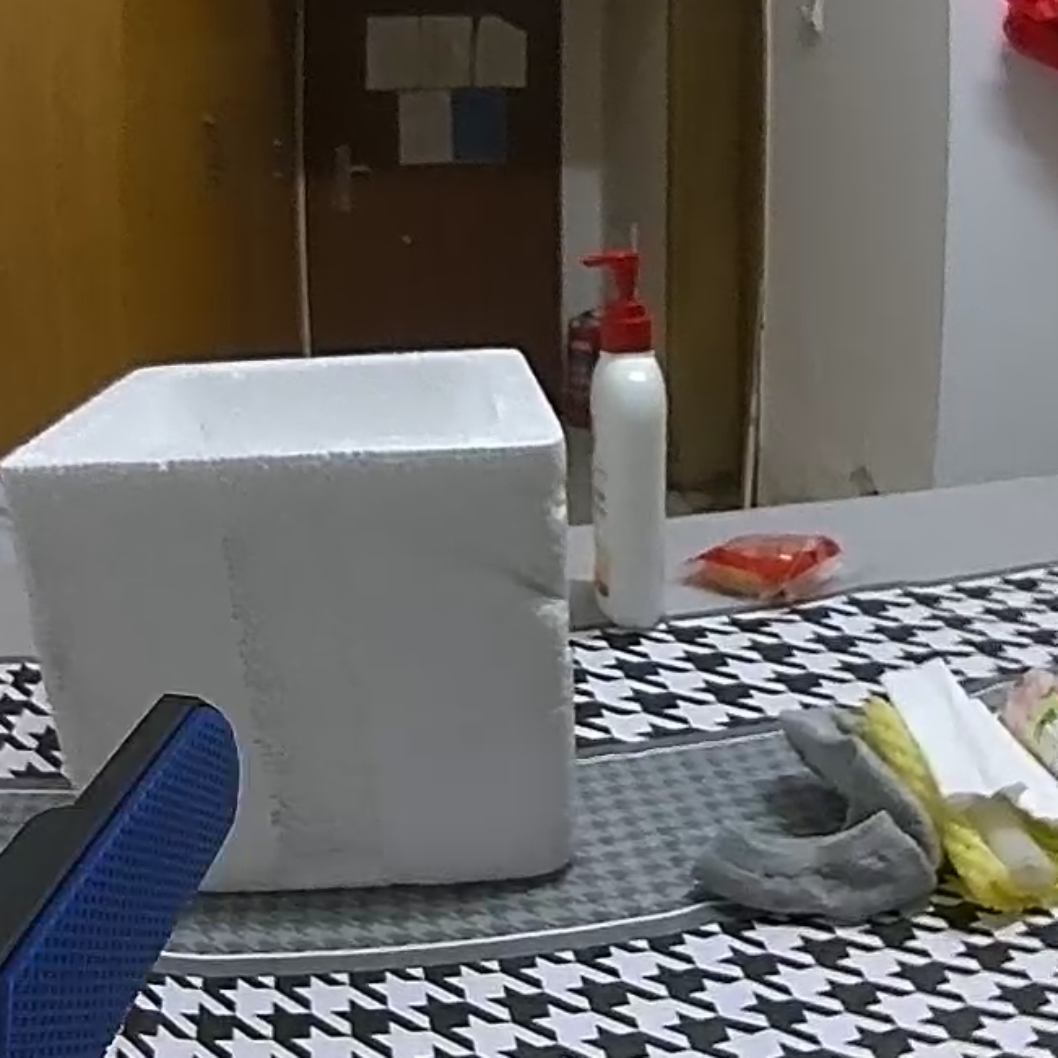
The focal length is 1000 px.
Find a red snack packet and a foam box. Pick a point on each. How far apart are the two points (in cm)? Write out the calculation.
Red snack packet: at (771, 564), depth: about 57.2 cm
Foam box: at (329, 550), depth: about 28.6 cm
Gap in the image plane: about 17.3 cm
Depth gap = 57.2 - 28.6 = 28.6 cm
Straight-line distance = sqrt(gap in the image plane^2 + depth gap^2) = sqrt(17.3^2 + 28.6^2) = 33.4 cm
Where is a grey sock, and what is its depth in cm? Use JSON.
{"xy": [862, 871], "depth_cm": 30.4}
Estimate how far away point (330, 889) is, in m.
0.317
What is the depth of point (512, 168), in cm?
394.6
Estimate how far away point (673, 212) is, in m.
3.033
